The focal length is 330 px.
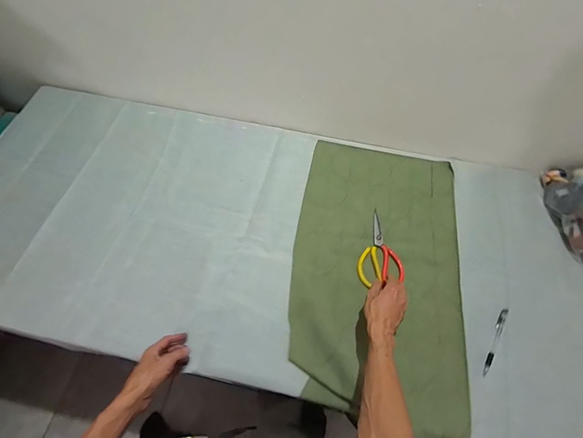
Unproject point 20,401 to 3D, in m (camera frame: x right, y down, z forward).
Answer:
(-1.098, 0.736, 1.331)

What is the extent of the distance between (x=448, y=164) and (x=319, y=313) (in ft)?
1.82

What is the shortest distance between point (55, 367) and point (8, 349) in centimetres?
19.6

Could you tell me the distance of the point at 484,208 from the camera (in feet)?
2.85

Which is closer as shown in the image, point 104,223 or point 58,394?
point 104,223

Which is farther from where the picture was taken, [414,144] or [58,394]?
[58,394]

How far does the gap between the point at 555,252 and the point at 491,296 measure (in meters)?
0.20

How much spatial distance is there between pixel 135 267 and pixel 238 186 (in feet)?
1.07

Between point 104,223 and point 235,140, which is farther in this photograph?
point 235,140

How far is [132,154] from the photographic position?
938 millimetres

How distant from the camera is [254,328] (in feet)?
2.42

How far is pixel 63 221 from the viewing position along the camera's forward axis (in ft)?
2.73

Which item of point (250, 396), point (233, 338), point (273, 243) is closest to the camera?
point (233, 338)

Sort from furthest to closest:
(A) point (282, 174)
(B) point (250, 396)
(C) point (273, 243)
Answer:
1. (B) point (250, 396)
2. (A) point (282, 174)
3. (C) point (273, 243)

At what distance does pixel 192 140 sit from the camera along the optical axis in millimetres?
978

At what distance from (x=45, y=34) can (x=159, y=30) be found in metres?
0.38

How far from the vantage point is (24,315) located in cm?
73.5

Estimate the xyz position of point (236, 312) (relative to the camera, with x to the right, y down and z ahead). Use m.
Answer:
(-0.126, 0.213, 0.752)

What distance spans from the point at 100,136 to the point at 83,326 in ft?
1.82

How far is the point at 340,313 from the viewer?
0.73 m

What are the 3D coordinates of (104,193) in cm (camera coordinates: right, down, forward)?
(-49.9, -6.8, 87.5)

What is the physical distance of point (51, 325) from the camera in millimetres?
726

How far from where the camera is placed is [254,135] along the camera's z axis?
0.98 meters
